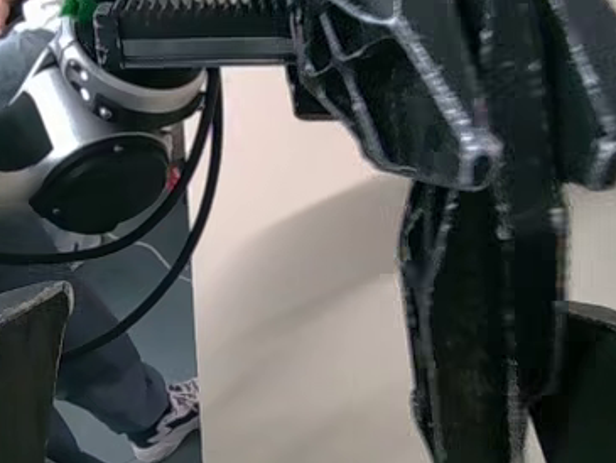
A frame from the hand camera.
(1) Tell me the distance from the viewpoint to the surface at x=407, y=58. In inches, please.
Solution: around 2.9 in
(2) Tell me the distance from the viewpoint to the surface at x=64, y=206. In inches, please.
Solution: around 12.3 in
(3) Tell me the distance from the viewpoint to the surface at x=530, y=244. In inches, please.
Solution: around 2.9 in
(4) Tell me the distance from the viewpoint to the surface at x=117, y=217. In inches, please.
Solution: around 13.1 in
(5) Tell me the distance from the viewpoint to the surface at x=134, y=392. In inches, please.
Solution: around 39.1 in
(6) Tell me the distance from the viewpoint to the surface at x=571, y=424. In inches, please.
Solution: around 3.2 in
